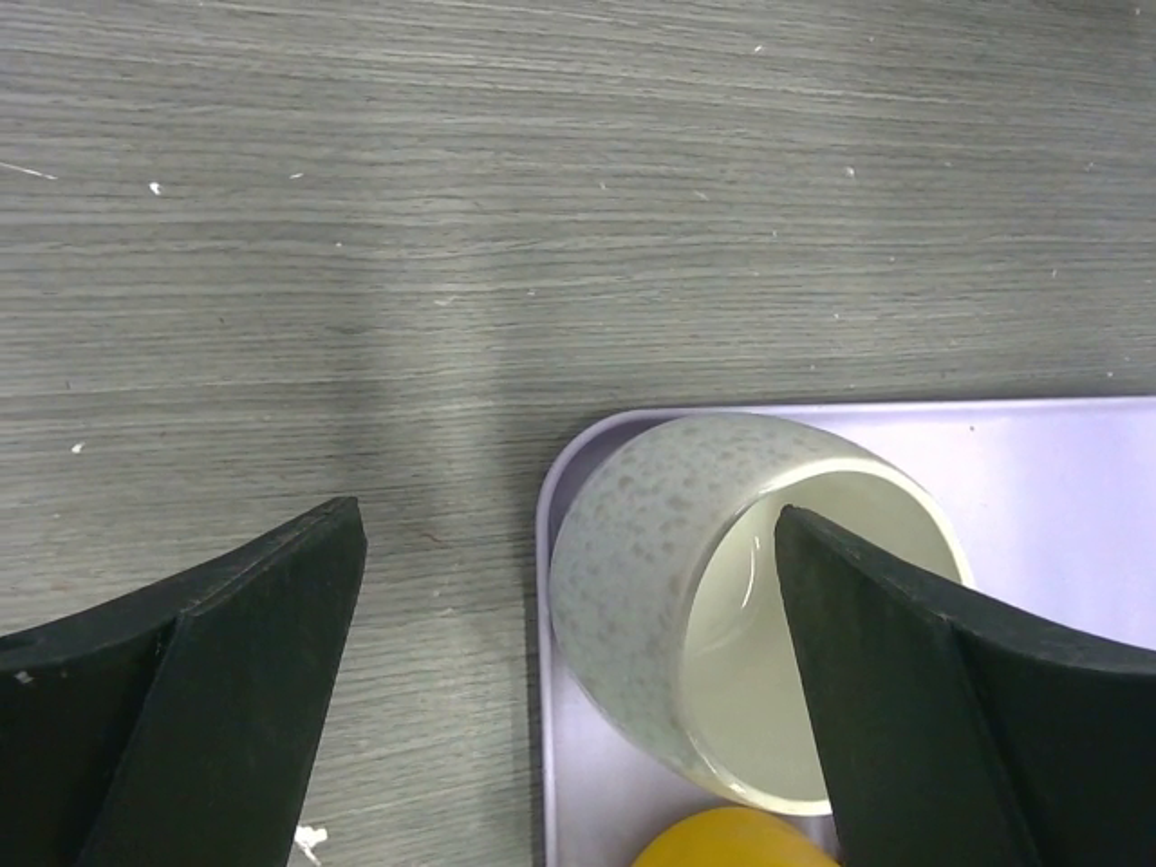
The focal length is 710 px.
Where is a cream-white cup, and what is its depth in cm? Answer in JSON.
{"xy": [669, 618], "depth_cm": 14.1}
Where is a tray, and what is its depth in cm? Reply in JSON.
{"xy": [1044, 483], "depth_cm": 28.1}
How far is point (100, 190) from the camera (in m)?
0.186
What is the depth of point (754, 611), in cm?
22.6
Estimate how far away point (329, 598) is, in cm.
12.8
